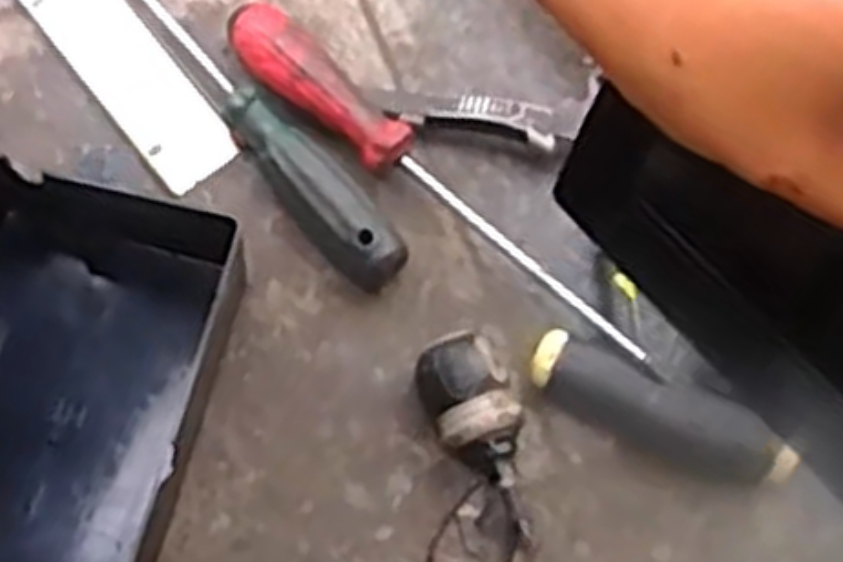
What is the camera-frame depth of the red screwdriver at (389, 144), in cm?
59.6
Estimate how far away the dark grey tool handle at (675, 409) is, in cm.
56.7
